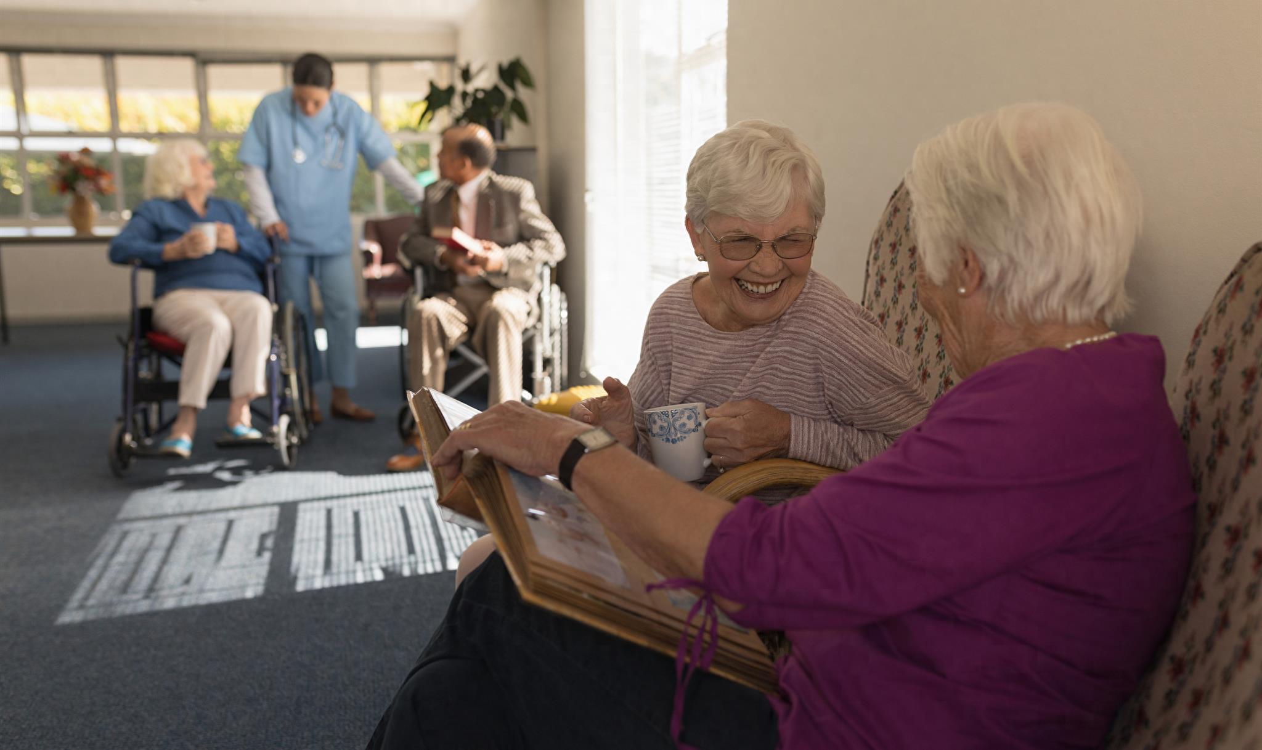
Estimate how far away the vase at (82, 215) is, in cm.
723.8
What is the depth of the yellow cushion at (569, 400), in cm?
338.1
